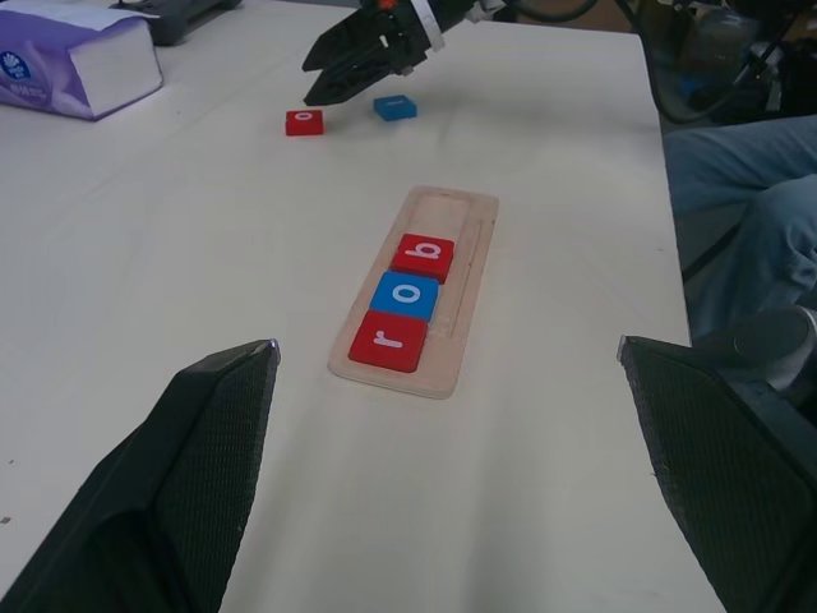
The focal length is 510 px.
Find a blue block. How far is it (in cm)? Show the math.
Pixel: (395, 109)
Endpoints: (374, 111), (415, 105)
Apparent size = √((415 - 374)² + (111 - 105)²) = 41 px
True size ≈ 3.1 cm
Distance from the camera = focal length × true size / apparent size = 510 × 3.1 / 41 = 38.6 cm
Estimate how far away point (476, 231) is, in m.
0.28
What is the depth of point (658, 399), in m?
0.09
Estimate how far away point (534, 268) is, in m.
0.26
